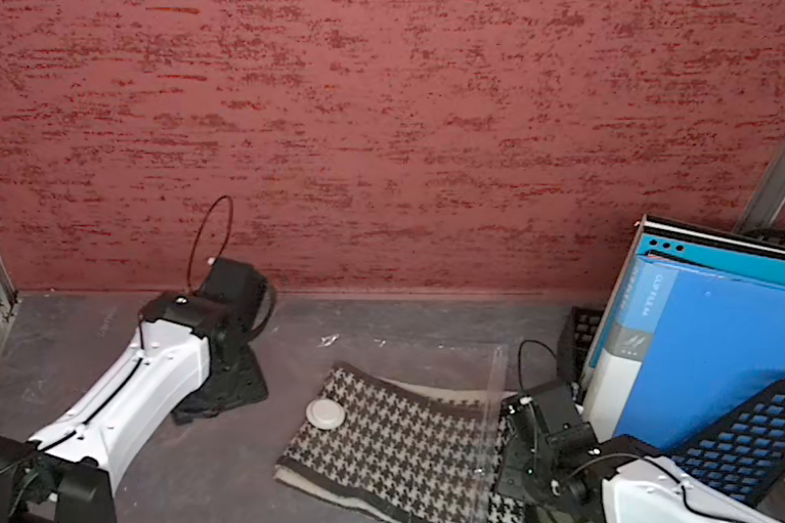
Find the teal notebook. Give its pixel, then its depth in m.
(695, 243), 0.878 m
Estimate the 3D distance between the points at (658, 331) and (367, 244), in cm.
46.3
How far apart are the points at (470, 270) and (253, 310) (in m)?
0.542
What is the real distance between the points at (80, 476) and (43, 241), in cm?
77.6
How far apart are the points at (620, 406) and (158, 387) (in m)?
0.620
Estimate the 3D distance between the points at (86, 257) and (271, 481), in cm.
50.5
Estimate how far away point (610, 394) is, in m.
0.932
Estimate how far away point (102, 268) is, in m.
1.232
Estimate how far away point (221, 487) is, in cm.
97.7
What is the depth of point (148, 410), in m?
0.597
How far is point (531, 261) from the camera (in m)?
1.203
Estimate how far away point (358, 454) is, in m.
1.019
